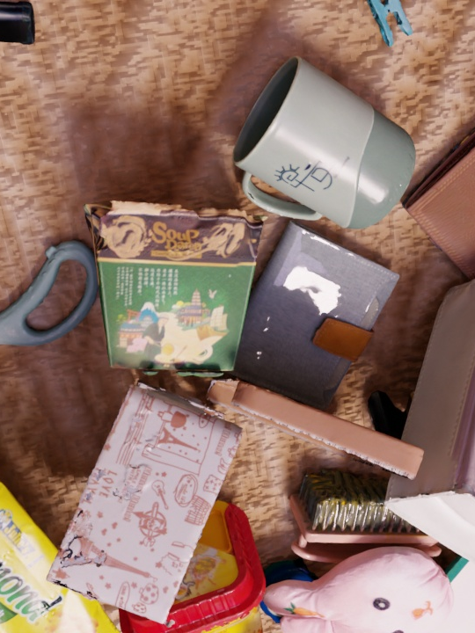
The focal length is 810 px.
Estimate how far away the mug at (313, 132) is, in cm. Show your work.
Edges: (250, 110), (395, 206)
True size across the view ≈ 12.2 cm
Size in pixels = √((395 - 250)² + (206 - 110)²) = 174 px
Distance = focal length × true size / size in pixels = 810 × 12.2 / 174 = 56.8 cm
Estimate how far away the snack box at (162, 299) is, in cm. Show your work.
Edges: (87, 221), (262, 221)
True size across the view ≈ 11.8 cm
Size in pixels = 262 - 87 = 175 px
Distance = focal length × true size / size in pixels = 810 × 11.8 / 175 = 54.6 cm
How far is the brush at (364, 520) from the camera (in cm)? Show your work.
Edges: (293, 551), (436, 541)
True size across the view ≈ 12.5 cm
Size in pixels = √((436 - 293)² + (551 - 541)²) = 143 px
Distance = focal length × true size / size in pixels = 810 × 12.5 / 143 = 70.8 cm
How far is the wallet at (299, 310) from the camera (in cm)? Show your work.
Edges: (343, 248), (270, 391)
True size across the view ≈ 12.6 cm
Size in pixels = √((343 - 270)² + (391 - 248)²) = 161 px
Distance = focal length × true size / size in pixels = 810 × 12.6 / 161 = 63.4 cm
